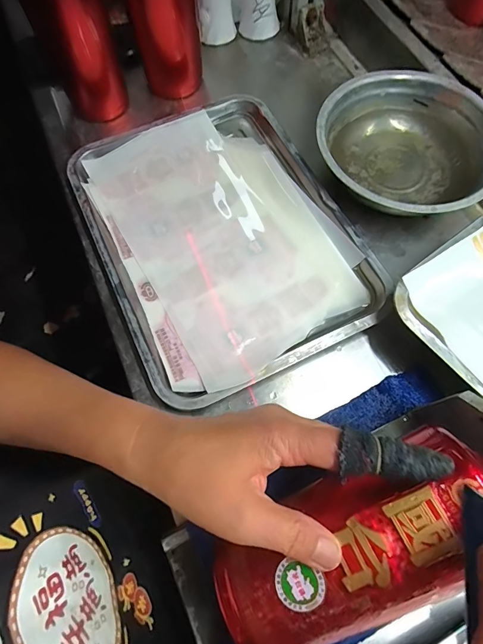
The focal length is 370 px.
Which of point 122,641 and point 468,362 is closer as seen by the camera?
point 122,641

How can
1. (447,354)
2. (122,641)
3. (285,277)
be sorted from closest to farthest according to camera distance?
(122,641)
(447,354)
(285,277)

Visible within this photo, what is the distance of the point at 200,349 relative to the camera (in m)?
0.36

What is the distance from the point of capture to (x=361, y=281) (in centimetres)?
38.4

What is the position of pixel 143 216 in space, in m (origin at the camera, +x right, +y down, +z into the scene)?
(-0.113, -0.122, 0.425)

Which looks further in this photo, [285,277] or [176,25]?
[176,25]

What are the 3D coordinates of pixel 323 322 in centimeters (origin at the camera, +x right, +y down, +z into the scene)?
(8.3, 0.0, 37.3)

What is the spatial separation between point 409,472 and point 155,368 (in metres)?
0.23

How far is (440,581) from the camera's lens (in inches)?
7.46

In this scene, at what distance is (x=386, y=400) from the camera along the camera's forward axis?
1.142 feet

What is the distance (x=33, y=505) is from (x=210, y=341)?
0.19m

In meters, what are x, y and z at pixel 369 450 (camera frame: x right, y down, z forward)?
(0.066, 0.066, 0.191)

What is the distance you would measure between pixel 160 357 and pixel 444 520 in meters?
0.25

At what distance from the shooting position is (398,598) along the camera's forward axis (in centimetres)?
19.3

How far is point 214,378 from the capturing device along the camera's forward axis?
1.102ft

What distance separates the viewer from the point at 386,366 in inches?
14.23

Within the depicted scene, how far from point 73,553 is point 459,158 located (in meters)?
0.54

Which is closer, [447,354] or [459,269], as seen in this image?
[447,354]

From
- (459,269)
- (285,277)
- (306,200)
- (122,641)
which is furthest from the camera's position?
(306,200)

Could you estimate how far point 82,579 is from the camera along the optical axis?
0.23m

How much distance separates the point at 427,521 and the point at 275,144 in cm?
42.3

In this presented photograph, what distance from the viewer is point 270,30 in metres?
0.55

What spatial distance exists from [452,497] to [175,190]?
15.64 inches
